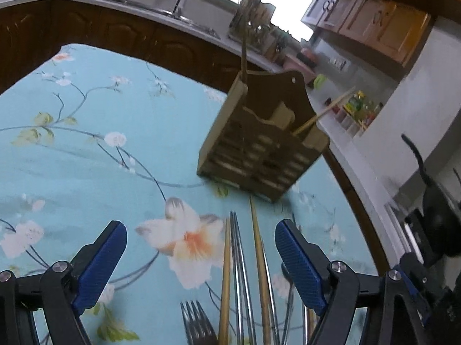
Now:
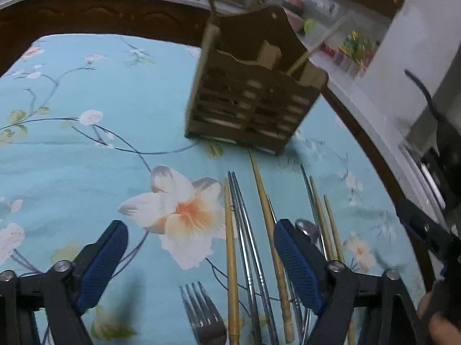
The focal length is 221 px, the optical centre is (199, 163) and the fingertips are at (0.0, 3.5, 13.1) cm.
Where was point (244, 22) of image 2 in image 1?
[267, 82]
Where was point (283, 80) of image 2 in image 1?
[291, 140]
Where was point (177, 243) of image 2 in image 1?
[182, 266]
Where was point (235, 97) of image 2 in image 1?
[245, 147]
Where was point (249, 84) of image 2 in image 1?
[261, 139]
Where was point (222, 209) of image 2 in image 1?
[222, 243]
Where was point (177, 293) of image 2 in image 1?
[178, 308]
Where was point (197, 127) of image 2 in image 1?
[210, 168]
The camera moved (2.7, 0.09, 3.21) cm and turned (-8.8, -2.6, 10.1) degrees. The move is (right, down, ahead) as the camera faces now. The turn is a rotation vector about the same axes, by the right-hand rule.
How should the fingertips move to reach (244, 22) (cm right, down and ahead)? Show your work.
Same point in image 1: (267, 82)
Lens distortion: too large to triangulate
Depth by eye ≈ 22.0 cm
Right of the camera ≈ 5.4 cm
Down from the camera ≈ -16.8 cm
From the fingertips = (right, down, depth) - fingertips = (5.4, -16.8, 22.0) - (0.0, 3.5, 13.1) = (5.4, -20.3, 8.9) cm
Between the fingers? no
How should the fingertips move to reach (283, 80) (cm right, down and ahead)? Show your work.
Same point in image 1: (291, 140)
Lens distortion: too large to triangulate
Depth by eye ≈ 21.5 cm
Right of the camera ≈ 9.2 cm
Down from the camera ≈ -8.9 cm
From the fingertips = (right, down, depth) - fingertips = (9.2, -8.9, 21.5) - (0.0, 3.5, 13.1) = (9.2, -12.4, 8.4) cm
Between the fingers? no
